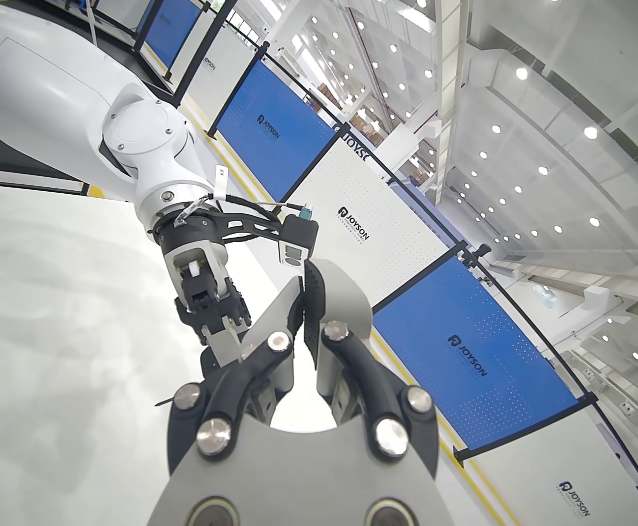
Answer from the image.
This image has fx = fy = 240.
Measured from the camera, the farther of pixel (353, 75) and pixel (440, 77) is pixel (353, 75).
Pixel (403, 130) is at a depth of 491 centimetres.
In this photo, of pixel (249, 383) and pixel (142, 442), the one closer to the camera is pixel (249, 383).
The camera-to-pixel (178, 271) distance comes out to 20 centimetres.
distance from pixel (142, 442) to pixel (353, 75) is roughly 727 centimetres
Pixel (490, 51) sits 367 centimetres from the camera.
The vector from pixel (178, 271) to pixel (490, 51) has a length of 579 centimetres.
